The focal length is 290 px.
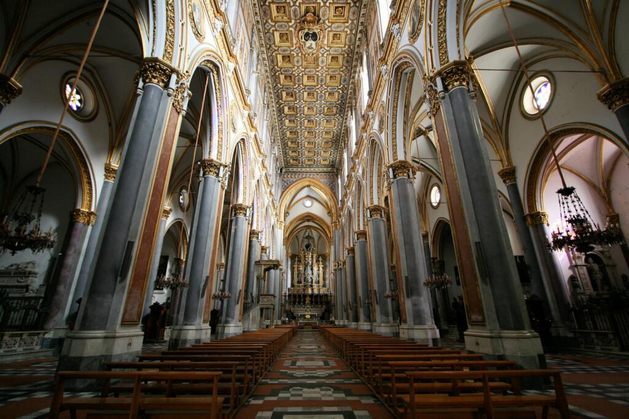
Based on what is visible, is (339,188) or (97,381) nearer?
(97,381)

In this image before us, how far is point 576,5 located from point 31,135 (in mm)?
19109

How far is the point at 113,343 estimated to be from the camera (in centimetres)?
429

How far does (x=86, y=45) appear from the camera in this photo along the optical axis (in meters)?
8.77

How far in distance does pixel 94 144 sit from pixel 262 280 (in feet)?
33.6

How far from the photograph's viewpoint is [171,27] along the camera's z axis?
244 inches

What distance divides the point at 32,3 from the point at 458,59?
10.4m

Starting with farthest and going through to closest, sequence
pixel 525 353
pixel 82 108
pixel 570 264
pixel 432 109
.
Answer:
pixel 570 264, pixel 82 108, pixel 432 109, pixel 525 353

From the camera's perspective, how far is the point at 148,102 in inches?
216

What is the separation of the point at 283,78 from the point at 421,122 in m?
9.68

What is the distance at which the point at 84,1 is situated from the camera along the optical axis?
7566mm

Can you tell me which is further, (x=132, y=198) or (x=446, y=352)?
(x=132, y=198)

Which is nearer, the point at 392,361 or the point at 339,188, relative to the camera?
the point at 392,361

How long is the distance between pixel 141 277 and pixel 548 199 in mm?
16923

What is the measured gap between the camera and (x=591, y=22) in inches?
311

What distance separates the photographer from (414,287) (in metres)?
8.04

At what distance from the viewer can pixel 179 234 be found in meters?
21.0

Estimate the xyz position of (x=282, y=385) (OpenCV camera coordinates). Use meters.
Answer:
(-0.50, 2.74, 4.44)

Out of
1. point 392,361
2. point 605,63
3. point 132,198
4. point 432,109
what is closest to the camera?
point 392,361

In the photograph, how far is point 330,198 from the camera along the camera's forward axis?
26.5 m

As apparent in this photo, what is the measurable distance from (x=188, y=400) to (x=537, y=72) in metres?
13.8

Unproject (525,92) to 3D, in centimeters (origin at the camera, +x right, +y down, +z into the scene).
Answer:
(805, -447, 1088)

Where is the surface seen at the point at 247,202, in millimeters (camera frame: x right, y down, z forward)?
(-3160, -346, 13398)
